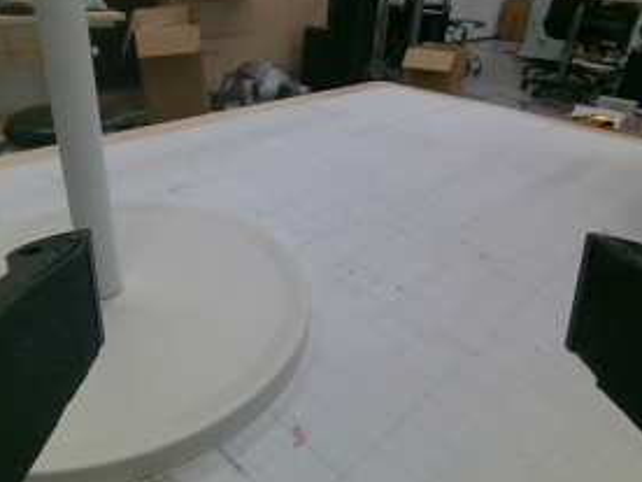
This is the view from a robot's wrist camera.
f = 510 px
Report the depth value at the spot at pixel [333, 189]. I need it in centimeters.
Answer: The spot at pixel [333, 189] sits about 41.6 cm away.
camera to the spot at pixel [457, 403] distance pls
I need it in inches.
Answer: It's about 8.8 in away.
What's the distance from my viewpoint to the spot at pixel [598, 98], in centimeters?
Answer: Estimated at 318.1 cm.
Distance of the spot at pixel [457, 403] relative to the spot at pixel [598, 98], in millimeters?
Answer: About 3509 mm, straight-line.
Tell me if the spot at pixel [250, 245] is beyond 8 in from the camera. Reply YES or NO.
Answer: YES
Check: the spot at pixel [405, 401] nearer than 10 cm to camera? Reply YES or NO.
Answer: NO
